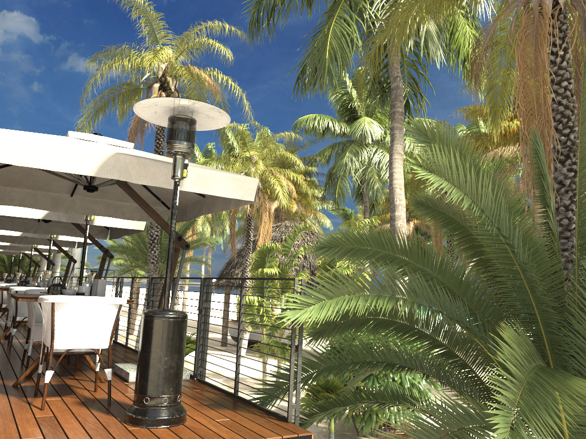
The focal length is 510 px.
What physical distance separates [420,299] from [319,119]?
2556cm

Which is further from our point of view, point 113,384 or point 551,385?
point 113,384

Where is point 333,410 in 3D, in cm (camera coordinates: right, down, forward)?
(36, 179, 453)

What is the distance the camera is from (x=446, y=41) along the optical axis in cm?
1376

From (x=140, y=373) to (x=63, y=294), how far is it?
1.52 metres

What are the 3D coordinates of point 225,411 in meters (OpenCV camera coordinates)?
(-0.49, 1.48, 3.72)

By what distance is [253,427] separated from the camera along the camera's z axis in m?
3.34

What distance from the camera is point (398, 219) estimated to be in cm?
1156

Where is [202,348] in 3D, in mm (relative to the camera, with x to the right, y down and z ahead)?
(-901, 1383, 5038)

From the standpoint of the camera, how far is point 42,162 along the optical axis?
3.60 metres

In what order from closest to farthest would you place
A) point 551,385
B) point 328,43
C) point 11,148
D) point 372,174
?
point 551,385
point 11,148
point 328,43
point 372,174

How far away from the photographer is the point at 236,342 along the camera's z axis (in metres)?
26.5

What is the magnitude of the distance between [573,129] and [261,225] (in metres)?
15.2

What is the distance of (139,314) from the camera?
4861 centimetres

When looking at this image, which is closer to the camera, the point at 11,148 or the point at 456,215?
the point at 11,148

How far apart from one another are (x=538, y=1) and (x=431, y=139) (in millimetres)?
3333

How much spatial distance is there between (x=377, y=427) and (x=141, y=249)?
43.4 feet

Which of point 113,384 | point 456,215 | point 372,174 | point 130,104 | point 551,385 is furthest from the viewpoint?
point 372,174

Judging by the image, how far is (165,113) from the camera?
3794 mm

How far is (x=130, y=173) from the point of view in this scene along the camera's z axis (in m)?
3.93

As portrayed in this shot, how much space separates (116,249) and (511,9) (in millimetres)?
17235

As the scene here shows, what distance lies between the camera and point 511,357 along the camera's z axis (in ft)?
8.43

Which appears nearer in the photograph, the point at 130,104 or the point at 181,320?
the point at 181,320
